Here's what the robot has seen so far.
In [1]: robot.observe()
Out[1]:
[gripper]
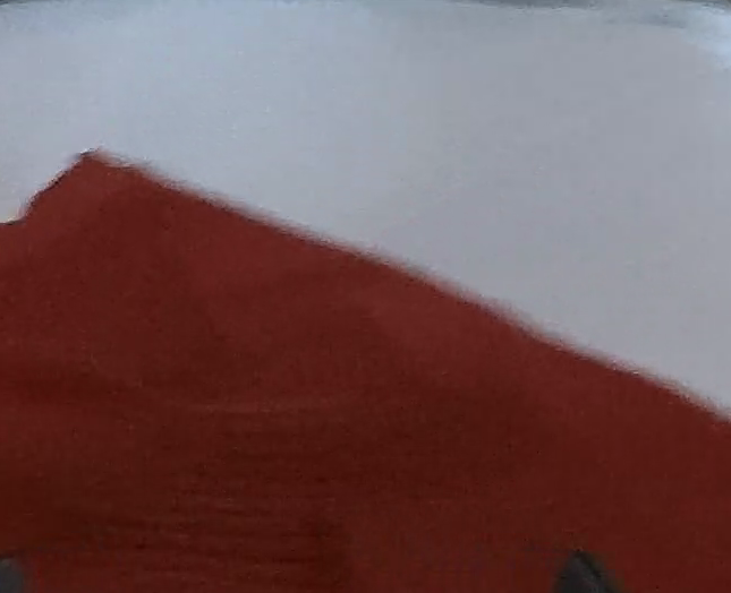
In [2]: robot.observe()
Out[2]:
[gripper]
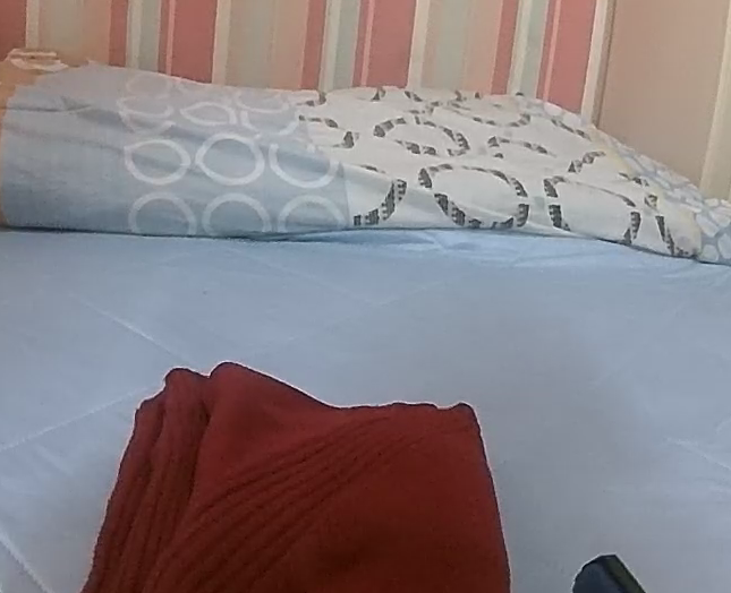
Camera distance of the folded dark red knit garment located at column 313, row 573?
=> 13 inches, roughly.
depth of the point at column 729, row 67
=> 53 inches, roughly.
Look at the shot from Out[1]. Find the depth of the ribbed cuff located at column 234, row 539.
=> It's about 7 inches away.
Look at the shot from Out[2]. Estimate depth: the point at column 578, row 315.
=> The camera is 33 inches from the point at column 578, row 315.
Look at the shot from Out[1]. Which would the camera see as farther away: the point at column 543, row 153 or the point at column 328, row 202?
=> It's the point at column 543, row 153.
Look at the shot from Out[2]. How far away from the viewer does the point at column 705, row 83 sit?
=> Somewhere near 56 inches.
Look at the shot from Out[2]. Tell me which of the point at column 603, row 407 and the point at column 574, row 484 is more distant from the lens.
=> The farther one is the point at column 603, row 407.
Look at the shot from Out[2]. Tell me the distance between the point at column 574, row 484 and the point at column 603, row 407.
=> Roughly 5 inches.
